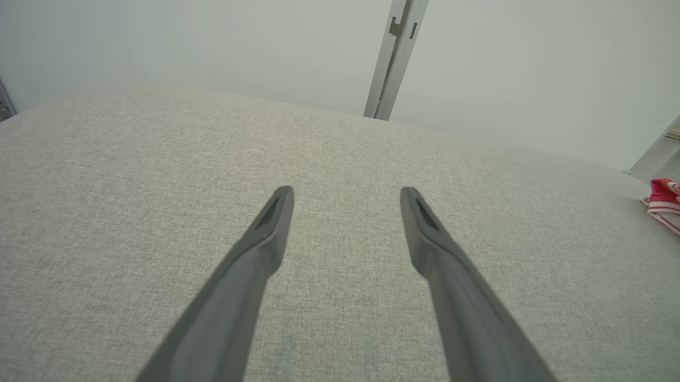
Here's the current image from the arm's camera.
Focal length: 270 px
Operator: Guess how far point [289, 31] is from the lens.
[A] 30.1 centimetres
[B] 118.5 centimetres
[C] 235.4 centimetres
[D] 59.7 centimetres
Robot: [D]
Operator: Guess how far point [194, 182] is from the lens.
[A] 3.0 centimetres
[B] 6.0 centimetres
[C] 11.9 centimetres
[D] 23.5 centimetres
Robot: [D]
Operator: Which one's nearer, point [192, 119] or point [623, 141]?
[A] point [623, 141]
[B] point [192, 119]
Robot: [B]
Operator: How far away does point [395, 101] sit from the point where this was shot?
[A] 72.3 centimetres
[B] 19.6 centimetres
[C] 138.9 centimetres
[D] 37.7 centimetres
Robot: [A]
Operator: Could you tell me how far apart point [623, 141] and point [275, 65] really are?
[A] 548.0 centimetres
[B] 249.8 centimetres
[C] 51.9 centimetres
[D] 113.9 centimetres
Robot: [D]
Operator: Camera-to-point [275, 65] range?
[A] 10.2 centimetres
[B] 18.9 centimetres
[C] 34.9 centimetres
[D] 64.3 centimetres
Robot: [D]
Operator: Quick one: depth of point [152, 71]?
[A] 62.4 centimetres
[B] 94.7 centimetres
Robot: [A]
